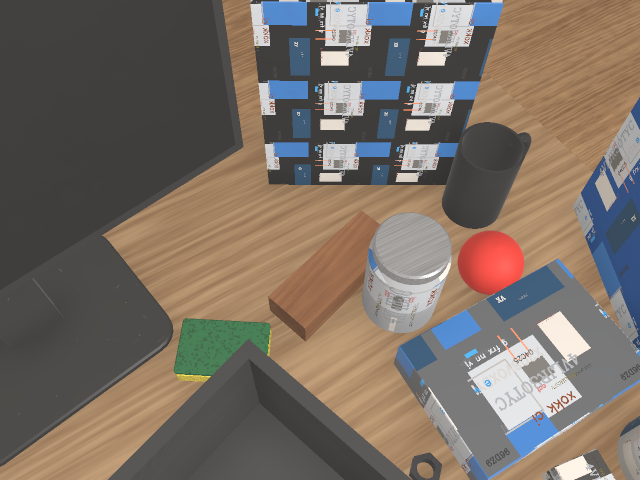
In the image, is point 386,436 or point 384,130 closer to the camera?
point 386,436

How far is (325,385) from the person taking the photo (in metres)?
0.611

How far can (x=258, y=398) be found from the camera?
1.924 ft

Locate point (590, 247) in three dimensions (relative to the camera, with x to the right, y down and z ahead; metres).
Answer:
(0.300, 0.008, 0.693)

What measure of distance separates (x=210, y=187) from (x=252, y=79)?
1147 millimetres

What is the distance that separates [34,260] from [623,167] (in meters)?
0.555

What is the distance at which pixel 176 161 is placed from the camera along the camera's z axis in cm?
57.4

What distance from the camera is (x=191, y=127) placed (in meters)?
0.556

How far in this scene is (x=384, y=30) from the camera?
548mm

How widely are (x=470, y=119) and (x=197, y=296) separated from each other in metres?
0.409

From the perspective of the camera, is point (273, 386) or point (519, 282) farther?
point (519, 282)

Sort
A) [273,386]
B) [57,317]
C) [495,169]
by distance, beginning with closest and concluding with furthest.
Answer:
1. [273,386]
2. [57,317]
3. [495,169]

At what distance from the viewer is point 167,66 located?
489 millimetres

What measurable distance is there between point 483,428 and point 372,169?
309 millimetres

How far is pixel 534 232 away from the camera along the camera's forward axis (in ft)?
2.319

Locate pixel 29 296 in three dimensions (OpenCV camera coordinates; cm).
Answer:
(-26.9, 5.2, 57.8)

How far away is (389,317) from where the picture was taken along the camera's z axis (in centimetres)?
60.9
